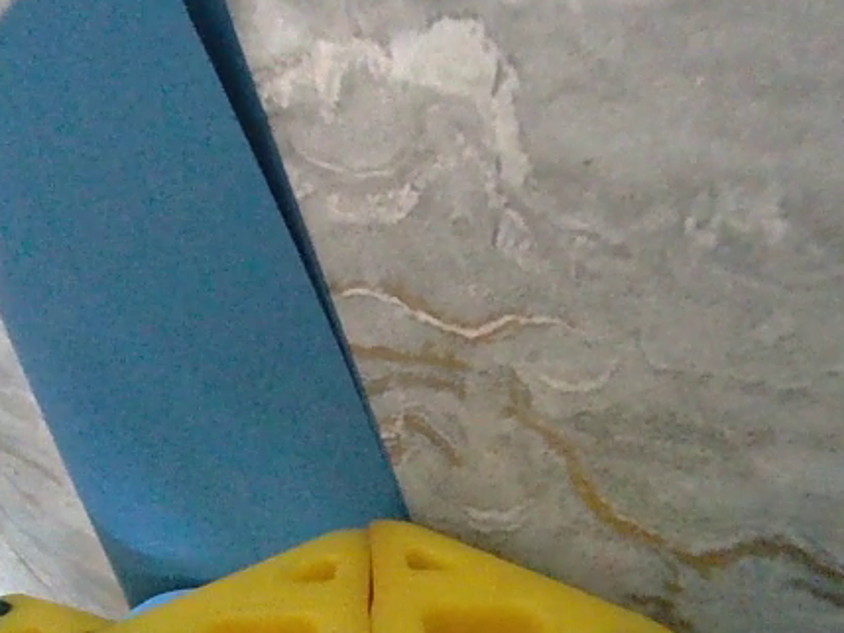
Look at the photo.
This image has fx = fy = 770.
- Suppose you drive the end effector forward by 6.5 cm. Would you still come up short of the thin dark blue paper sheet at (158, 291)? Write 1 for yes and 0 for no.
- 0
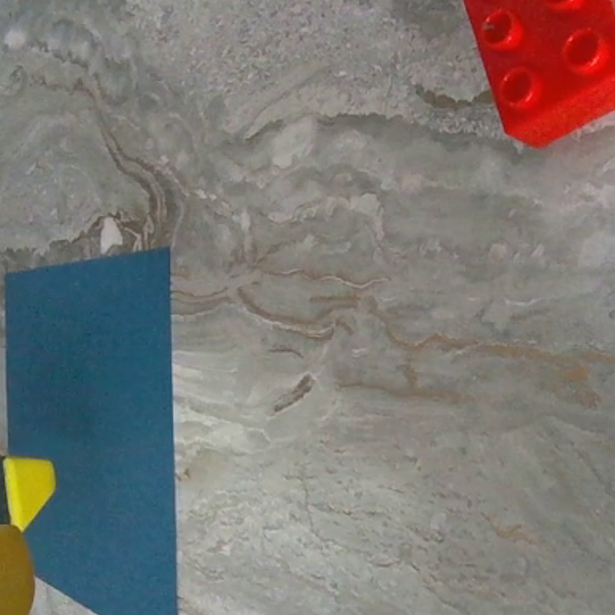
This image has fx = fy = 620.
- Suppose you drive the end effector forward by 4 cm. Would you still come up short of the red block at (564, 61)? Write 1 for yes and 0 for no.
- 1
